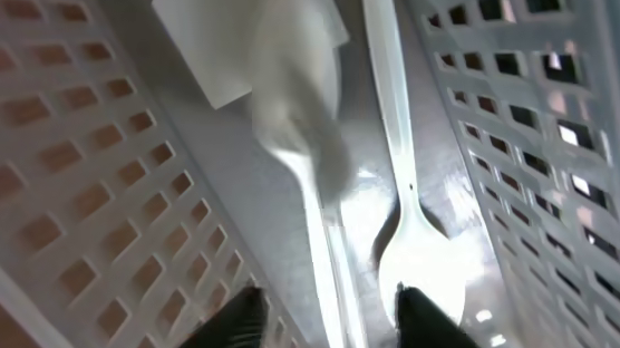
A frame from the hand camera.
Question: Distance the end effector must still advance to draw even with the white spoon seen at [420, 264]?
(A) 13 cm
(B) 6 cm
Answer: (B) 6 cm

Question: Please say if the white spoon seen at [420, 264] is on the left or right of the tool.
(A) right
(B) left
Answer: (A) right

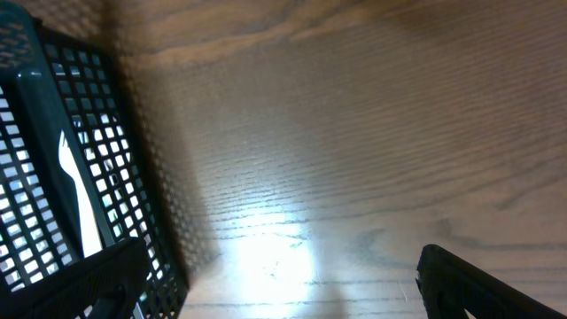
Question: Distance the end effector must still advance to draw even with the white fork seen at [89, 230]?
(A) 16 cm
(B) 26 cm
Answer: (A) 16 cm

Question: Please say if the black basket seen at [62, 97] is on the left or right of the tool.
(A) left
(B) right
Answer: (A) left

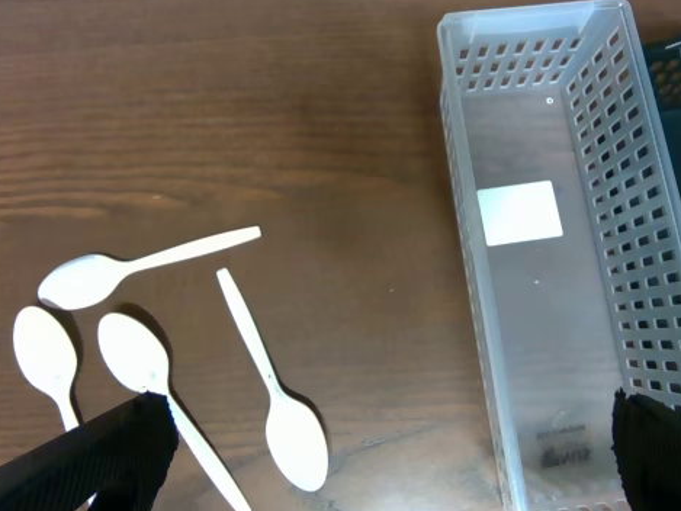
Question: Distance the end effector must still advance to draw even with the white basket seen at [590, 311]?
(A) 23 cm
(B) 50 cm
(C) 10 cm
Answer: (A) 23 cm

Question: Please say if the white basket seen at [590, 311] is on the left or right of the tool.
(A) left
(B) right
Answer: (B) right

